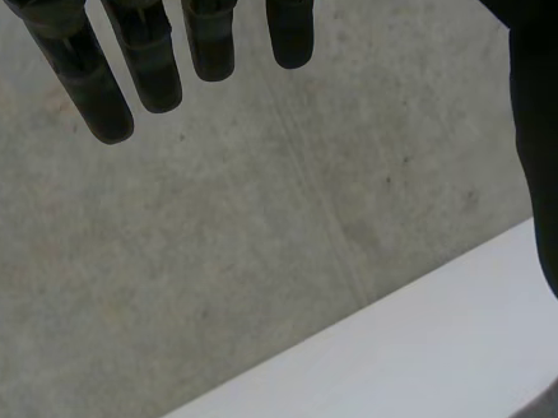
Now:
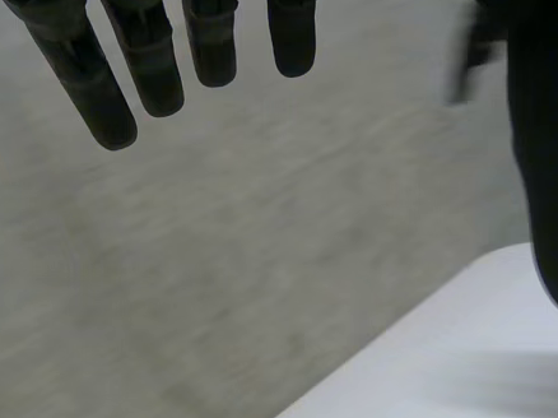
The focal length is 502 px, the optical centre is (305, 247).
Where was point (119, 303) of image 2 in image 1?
[317, 134]
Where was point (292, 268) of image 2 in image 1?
[485, 119]
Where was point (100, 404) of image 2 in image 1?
[293, 226]
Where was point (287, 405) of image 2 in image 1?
[457, 256]
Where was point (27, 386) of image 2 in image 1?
[235, 200]
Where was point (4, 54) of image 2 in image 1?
out of view
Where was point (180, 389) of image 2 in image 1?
[363, 224]
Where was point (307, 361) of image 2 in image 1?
[483, 216]
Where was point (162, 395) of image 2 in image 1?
[347, 227]
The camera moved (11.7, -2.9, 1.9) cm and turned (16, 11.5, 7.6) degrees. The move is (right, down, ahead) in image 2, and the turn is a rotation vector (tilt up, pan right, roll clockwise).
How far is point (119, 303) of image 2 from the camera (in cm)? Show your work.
Match in image 1: (317, 134)
Lens distortion: small
Corrected for the turn = (317, 134) rotated by (-16, -11.5, -7.6) degrees = (210, 282)
Shift in x = 210 - 119 = 91 px
Pixels from centre = 210 - 305 = -95 px
Depth = (focal length · move right - pixels from centre · move ahead) / shift = (502 · 11.7 - (-95) · 1.9) / 91 = (5873.4 - (-180.5)) / 91 = 6053.9 / 91 = 66.5 cm
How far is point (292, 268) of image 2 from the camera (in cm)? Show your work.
Match in image 1: (485, 119)
Lens distortion: small
Corrected for the turn = (485, 119) rotated by (-16, -11.5, -7.6) degrees = (365, 250)
Shift in x = 365 - 292 = 73 px
Pixels from centre = 365 - 305 = 60 px
Depth = (focal length · move right - pixels from centre · move ahead) / shift = (502 · 11.7 - 60 · 1.9) / 73 = (5873.4 - 114) / 73 = 5759.4 / 73 = 78.9 cm
